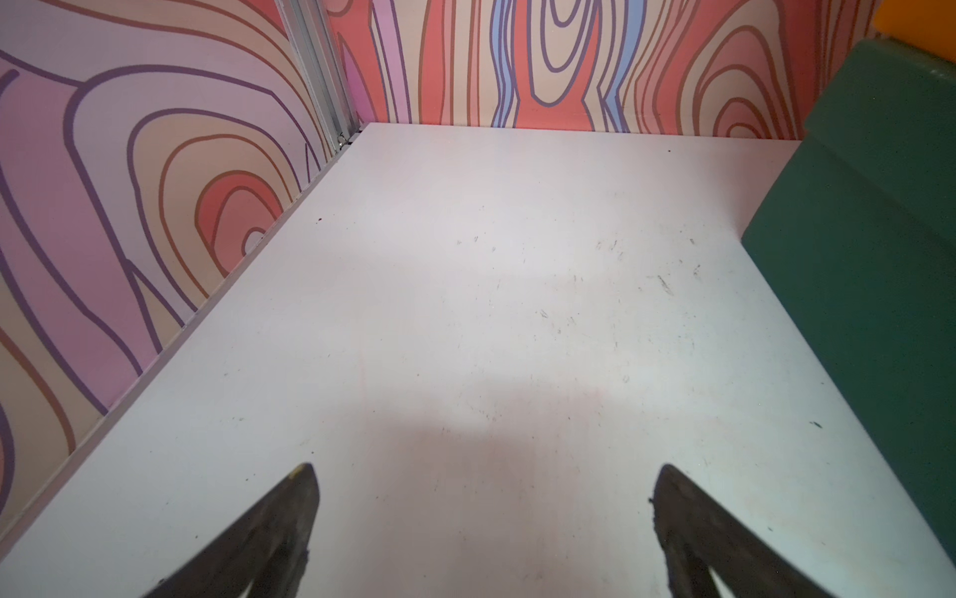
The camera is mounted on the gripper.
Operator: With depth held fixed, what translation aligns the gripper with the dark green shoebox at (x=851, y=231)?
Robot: Right 18.6 cm / up 3.9 cm.
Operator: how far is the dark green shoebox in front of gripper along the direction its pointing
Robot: 10.0 cm.
